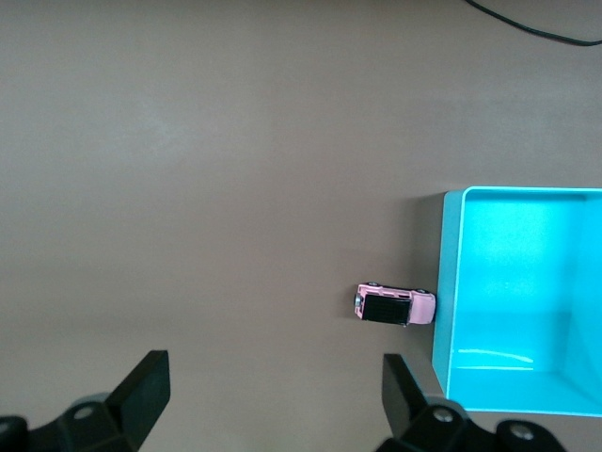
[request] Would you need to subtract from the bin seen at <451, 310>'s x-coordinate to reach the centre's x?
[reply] Yes
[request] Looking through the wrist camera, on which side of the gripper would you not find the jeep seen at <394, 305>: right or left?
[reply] Left
